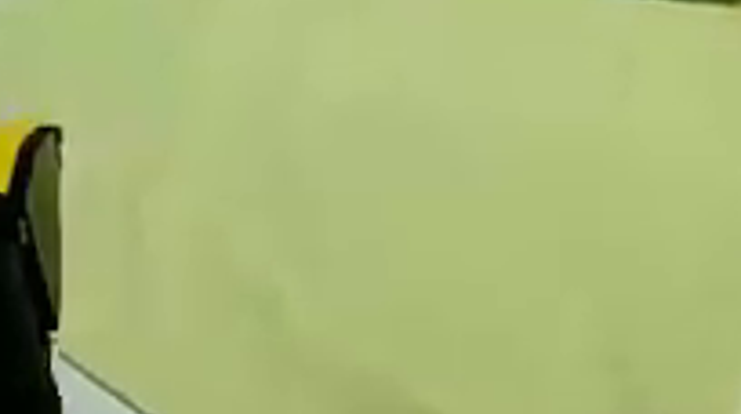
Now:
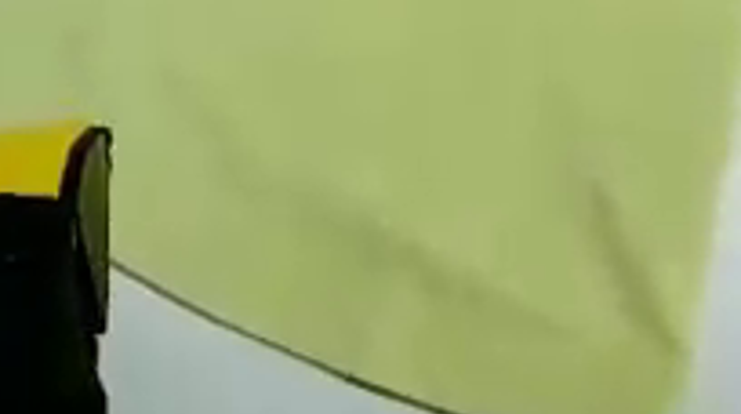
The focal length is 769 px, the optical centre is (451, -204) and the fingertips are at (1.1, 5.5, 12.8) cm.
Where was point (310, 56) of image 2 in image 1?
[358, 244]
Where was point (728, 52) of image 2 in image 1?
out of view
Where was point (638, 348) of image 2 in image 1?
out of view
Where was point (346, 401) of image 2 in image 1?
out of view
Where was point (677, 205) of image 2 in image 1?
[708, 396]
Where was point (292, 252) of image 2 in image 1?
out of view
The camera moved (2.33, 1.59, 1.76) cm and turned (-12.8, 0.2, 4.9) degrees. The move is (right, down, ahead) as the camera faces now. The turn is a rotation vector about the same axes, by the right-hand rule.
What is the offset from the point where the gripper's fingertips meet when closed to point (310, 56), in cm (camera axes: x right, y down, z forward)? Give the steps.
Match in image 1: (358, 244)
Lens distortion: large, but it mostly cancels out here
Without the rotation = (358, 244) rotated by (12.8, -0.2, -4.9) degrees = (392, 43)
Shift in x = 392 − 310 = 82 px
Pixels from centre = 392 − 451 = -59 px
Depth = (focal length × move right − pixels from centre × move ahead) / shift = (769 × 2.33 − (-59) × 1.76) / 82 = (1791.77 − (-103.84)) / 82 = 1895.61 / 82 = 23.1 cm
Right of the camera ≈ -4.5 cm
Down from the camera ≈ 8.2 cm
From the fingertips = (right, down, depth) − fingertips = (-4.5, 8.2, 23.1) − (1.1, 5.5, 12.8) = (-5.6, 2.7, 10.3) cm
Between the fingers? no
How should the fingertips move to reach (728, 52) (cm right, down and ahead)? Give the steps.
Match in image 1: out of view, so can't triangulate
Depth by eye ≈ 19.4 cm
Right of the camera ≈ 7.6 cm
Down from the camera ≈ 7.1 cm
From the fingertips = (right, down, depth) − fingertips = (7.6, 7.1, 19.4) − (1.1, 5.5, 12.8) = (6.5, 1.6, 6.6) cm
Between the fingers? no
